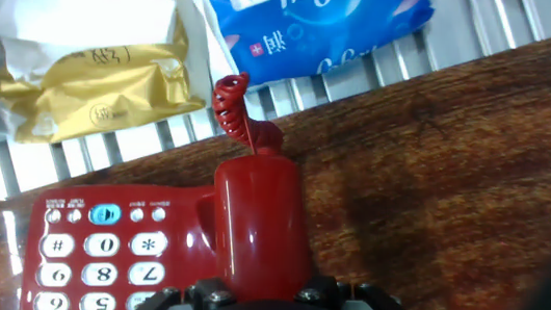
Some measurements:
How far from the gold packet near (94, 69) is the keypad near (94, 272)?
Roughly 13.3 cm in a straight line.

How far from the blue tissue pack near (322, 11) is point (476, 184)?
Roughly 16.3 cm in a straight line.

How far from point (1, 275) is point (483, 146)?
Roughly 36.5 cm in a straight line.

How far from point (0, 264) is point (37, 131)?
Roughly 10.8 cm in a straight line.

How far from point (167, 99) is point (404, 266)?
Roughly 20.4 cm in a straight line.

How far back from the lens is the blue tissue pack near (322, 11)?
About 30.0 cm.

